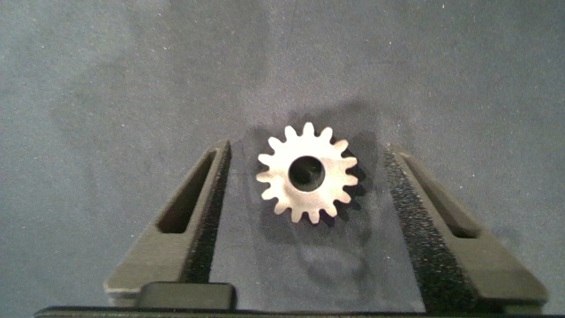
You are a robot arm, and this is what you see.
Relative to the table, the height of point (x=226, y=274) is 0.0 cm.
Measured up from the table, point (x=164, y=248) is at 7.3 cm.
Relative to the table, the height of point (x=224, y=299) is 8.4 cm.
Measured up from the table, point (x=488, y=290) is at 7.9 cm.
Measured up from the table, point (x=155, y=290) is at 8.4 cm.
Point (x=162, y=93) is 0.0 cm above the table.
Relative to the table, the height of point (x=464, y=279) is 7.5 cm.
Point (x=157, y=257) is 7.6 cm above the table.
